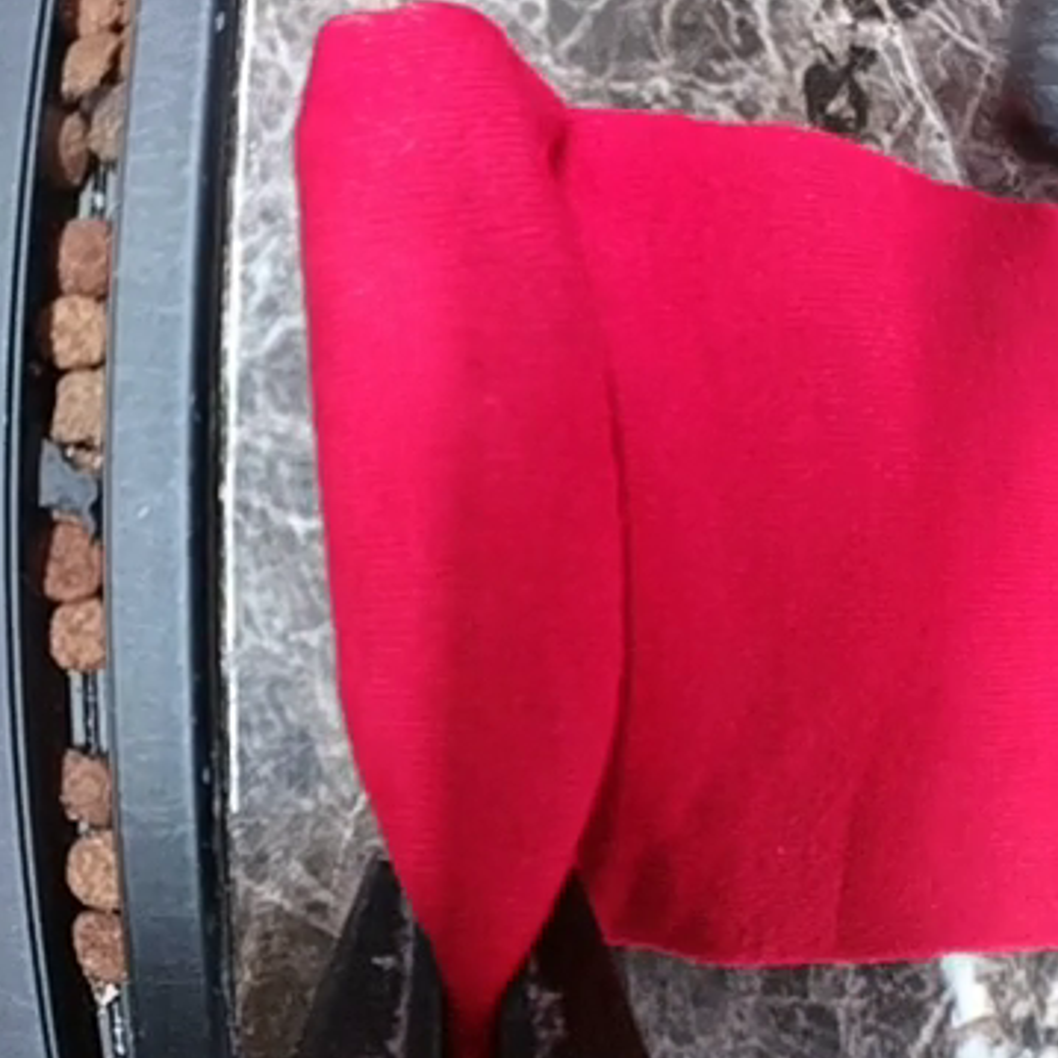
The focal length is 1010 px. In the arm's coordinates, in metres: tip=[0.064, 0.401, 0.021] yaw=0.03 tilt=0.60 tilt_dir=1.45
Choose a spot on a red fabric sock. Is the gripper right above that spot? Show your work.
Red fabric sock: at (853, 564)
Where the gripper would land: (455, 849)
Error right in the image ≈ 0.037 m
Error up in the image ≈ 0.027 m
Image right, in the arm's axes = (cos(yaw), sin(yaw)) = (cos(0.03), sin(0.03)) = (1.000, 0.030)
Image up, in the arm's axes = (-sin(yaw), cos(yaw)) = (-0.030, 1.000)
Move = error right × image right + error up × image up = 0.037 × (1.000, 0.030) + 0.027 × (-0.030, 1.000) = (0.036, 0.028) m
New position = tip + move = (0.064, 0.401) + (0.036, 0.028) = (0.100, 0.429) m
Length of the move = √(0.036² + 0.028²) = 0.046 m
Lined up (within 0.02 m)? 0.046 ≥ 0.02, so no
